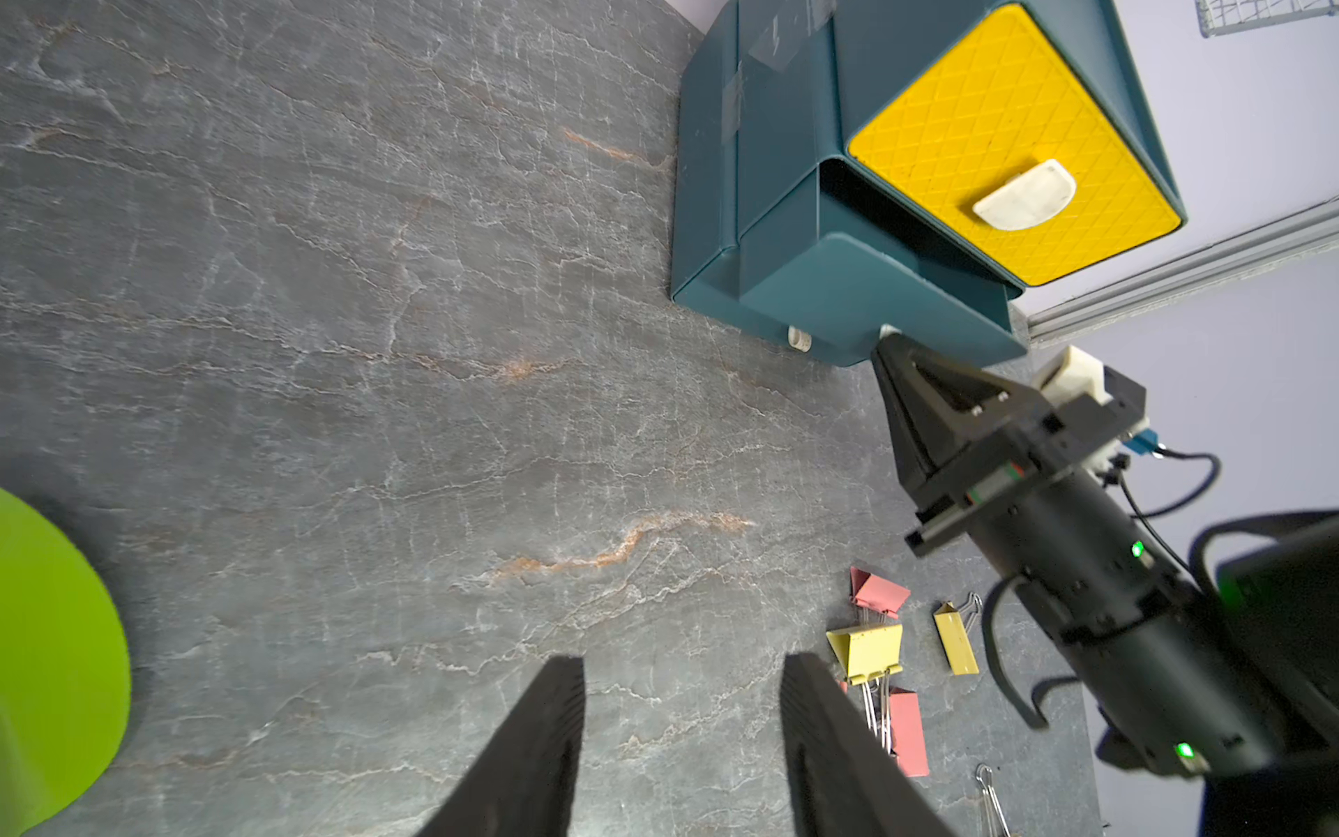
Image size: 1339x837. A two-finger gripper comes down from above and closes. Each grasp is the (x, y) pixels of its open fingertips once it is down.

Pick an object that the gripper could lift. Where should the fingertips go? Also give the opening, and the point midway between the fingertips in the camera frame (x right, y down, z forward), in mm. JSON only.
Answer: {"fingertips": [[934, 591], [966, 693]], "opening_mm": 84, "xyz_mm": [243, 190, 416]}

